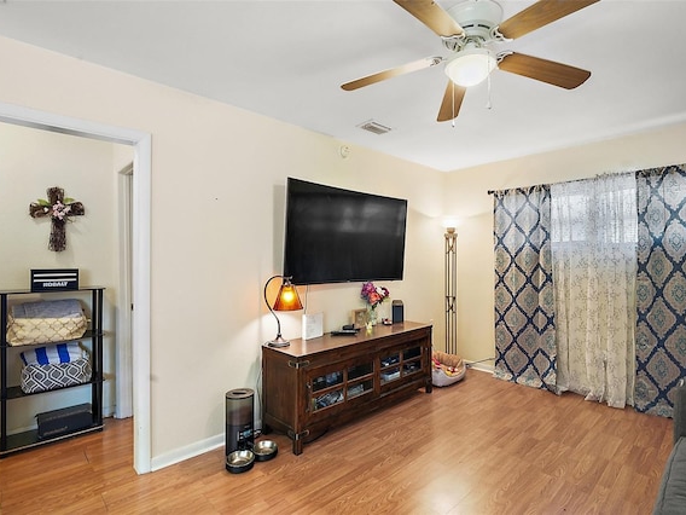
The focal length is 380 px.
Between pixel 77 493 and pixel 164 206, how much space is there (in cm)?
173

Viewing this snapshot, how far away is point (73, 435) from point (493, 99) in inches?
153

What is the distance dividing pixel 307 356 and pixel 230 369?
62cm

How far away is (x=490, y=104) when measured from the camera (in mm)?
2701

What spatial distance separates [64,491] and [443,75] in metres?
3.29

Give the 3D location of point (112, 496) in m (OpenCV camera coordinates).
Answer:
(-1.29, 1.33, 2.15)

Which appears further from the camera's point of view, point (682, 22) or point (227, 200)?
point (227, 200)

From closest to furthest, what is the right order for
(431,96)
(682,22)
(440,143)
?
(682,22)
(431,96)
(440,143)

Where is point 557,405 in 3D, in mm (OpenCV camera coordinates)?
(1934, 1332, 3358)

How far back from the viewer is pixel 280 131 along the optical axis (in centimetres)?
309

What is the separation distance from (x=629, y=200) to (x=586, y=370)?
1.61 meters

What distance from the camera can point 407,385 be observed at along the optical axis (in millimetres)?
3451

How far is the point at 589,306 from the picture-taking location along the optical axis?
3491mm

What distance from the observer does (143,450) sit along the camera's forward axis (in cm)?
238

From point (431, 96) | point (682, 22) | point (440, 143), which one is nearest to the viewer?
point (682, 22)

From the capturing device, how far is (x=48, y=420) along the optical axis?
2780 mm

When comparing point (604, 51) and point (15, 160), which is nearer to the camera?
point (604, 51)

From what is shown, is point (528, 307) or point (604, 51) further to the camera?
point (528, 307)

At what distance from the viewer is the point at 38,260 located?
297 cm

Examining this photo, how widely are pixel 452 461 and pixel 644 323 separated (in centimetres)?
215

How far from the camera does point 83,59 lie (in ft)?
7.14

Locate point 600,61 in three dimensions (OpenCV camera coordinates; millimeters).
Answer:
(1474, -1121, 2122)

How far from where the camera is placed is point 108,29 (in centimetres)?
190
